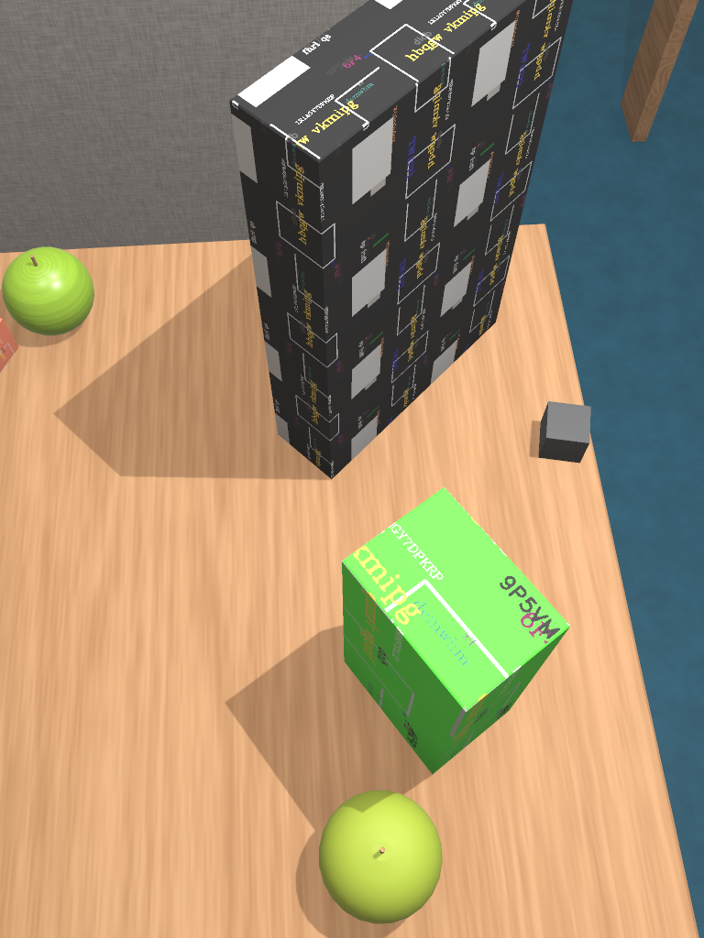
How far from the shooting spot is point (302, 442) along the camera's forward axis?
0.636 m

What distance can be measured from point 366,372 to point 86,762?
29.6 cm

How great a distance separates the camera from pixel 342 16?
3.180 ft

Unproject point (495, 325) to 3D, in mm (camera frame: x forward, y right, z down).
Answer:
(707, 111, -111)

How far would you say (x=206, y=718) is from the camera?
0.571 m

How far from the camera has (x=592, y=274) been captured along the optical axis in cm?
192.2

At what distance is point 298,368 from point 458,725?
0.234 meters

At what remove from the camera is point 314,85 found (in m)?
0.399

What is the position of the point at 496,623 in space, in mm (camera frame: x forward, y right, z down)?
(413, 65, 70)

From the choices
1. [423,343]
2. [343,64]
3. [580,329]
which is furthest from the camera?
[580,329]

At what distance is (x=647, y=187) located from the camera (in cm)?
203.3

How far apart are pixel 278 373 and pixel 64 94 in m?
0.647

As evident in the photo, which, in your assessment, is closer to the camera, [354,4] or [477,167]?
[477,167]

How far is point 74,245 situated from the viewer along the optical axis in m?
1.256

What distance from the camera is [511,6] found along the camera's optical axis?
0.422 metres

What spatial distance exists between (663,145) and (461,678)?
1.999m

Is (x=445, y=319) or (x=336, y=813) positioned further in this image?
(x=445, y=319)
